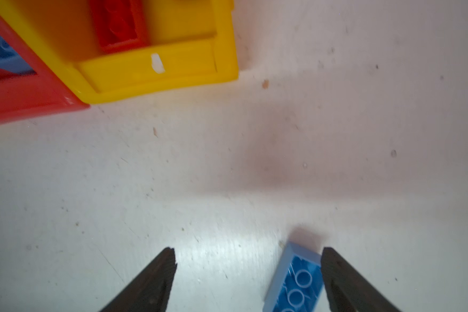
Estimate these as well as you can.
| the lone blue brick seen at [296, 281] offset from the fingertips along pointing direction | 2.2 cm |
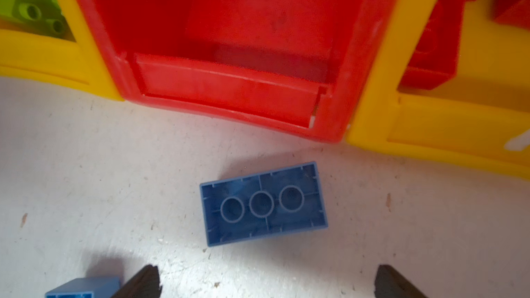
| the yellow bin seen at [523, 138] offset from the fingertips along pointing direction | 2.0 cm |
